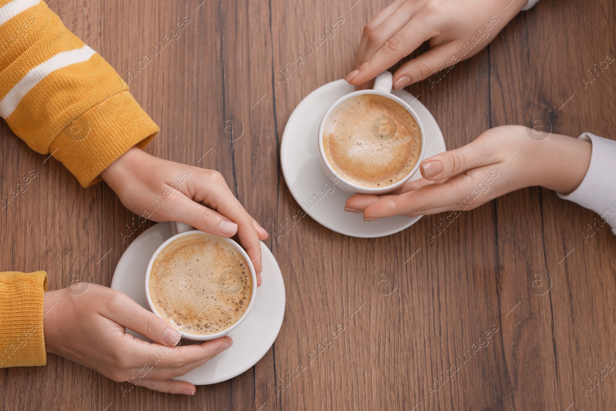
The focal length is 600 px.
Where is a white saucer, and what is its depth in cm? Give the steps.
Position in the image: (242, 336)
Edge pixels: (124, 254), (273, 343)
Span in pixels = √((273 − 124)² + (343 − 254)²) = 174 px
Actual span ≈ 13.9 cm
Depth = focal length × actual span / span in pixels = 600 × 13.9 / 174 = 47.9 cm
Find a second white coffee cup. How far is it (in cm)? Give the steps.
Position in the image: (384, 92)
Edge pixels: (354, 193), (389, 72)
Span in pixels = √((389 − 354)² + (193 − 72)²) = 126 px
Actual span ≈ 10.2 cm
Depth = focal length × actual span / span in pixels = 600 × 10.2 / 126 = 48.6 cm
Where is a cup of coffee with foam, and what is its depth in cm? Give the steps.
Position in the image: (371, 140)
Edge pixels: (357, 192), (390, 72)
Span in pixels = √((390 − 357)² + (192 − 72)²) = 124 px
Actual span ≈ 10.2 cm
Depth = focal length × actual span / span in pixels = 600 × 10.2 / 124 = 49.4 cm
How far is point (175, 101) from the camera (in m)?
0.521
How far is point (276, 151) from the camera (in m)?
0.521
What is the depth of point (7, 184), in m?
0.503
